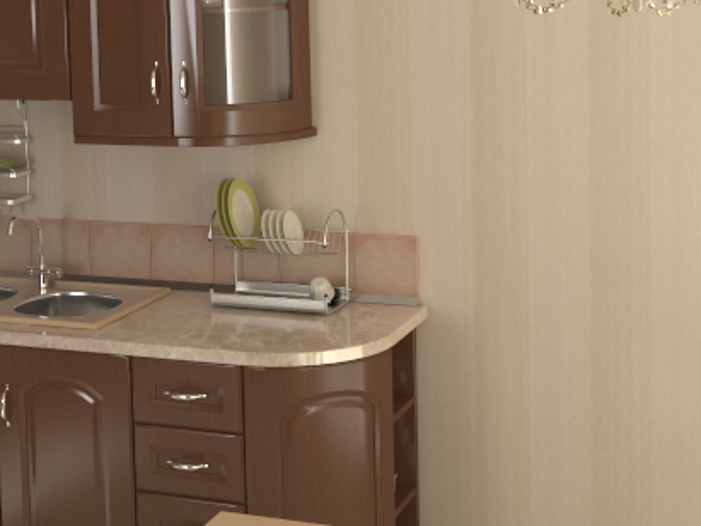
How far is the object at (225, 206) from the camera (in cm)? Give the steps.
Edge pixels: (226, 177), (228, 240)
Real span ≈ 17.4 cm
Span in pixels = √((228 − 226)² + (240 − 177)²) = 63 px
Focal length ≈ 1510 px
Depth = focal length × real span / span in pixels = 1510 × 17.4 / 63 = 417.0 cm
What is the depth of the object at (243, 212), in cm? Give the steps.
Edge pixels: (243, 179), (243, 245)
Real span ≈ 18.1 cm
Span in pixels = 245 − 179 = 66 px
Depth = focal length × real span / span in pixels = 1510 × 18.1 / 66 = 414.1 cm
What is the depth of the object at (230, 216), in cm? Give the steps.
Edge pixels: (234, 177), (236, 246)
Real span ≈ 18.8 cm
Span in pixels = √((236 − 234)² + (246 − 177)²) = 69 px
Depth = focal length × real span / span in pixels = 1510 × 18.8 / 69 = 411.4 cm
